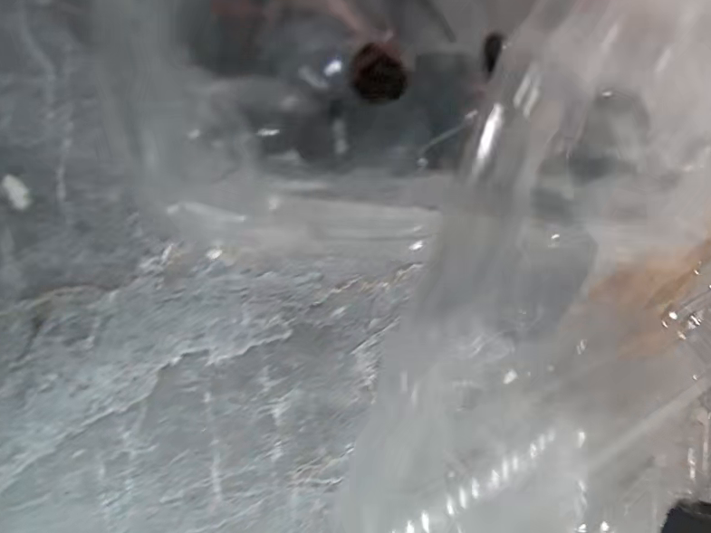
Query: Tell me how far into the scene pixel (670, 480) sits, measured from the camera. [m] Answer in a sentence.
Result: From where the picture was taken, pixel (670, 480) is about 0.327 m away.
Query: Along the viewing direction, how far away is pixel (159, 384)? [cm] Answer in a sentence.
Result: The z-distance from the camera to pixel (159, 384) is 15.1 cm.
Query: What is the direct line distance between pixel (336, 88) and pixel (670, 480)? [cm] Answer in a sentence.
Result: A string stretched from pixel (336, 88) to pixel (670, 480) would measure 29.8 cm.
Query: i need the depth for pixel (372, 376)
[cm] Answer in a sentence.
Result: From where the picture was taken, pixel (372, 376) is about 18.4 cm away.
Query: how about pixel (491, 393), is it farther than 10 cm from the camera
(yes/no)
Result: yes
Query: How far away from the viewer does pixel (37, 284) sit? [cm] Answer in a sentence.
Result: The estimated depth of pixel (37, 284) from the camera is 13.6 cm.
